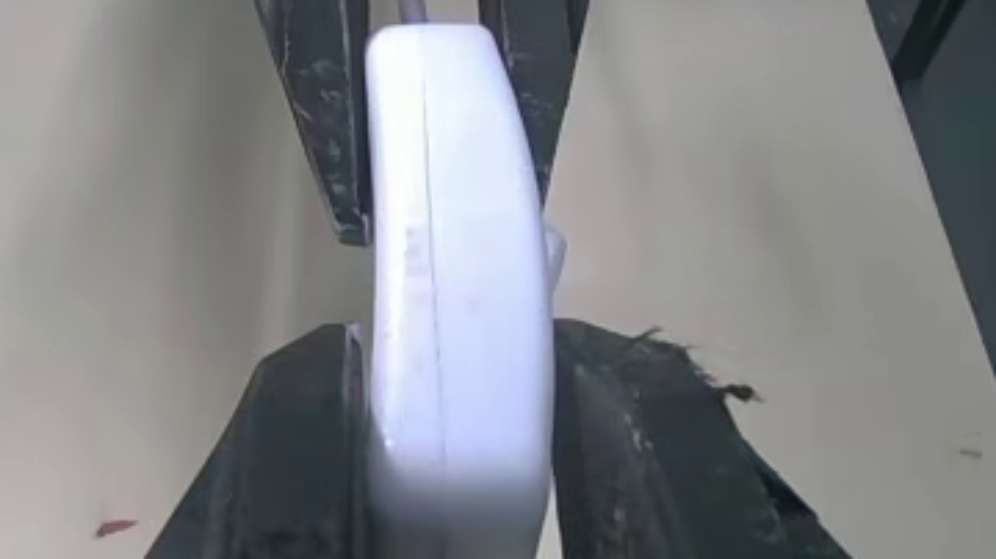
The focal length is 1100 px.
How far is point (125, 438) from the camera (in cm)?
19.8
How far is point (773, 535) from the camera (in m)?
0.066
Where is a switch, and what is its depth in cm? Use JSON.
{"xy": [457, 280], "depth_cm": 8.4}
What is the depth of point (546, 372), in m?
0.082
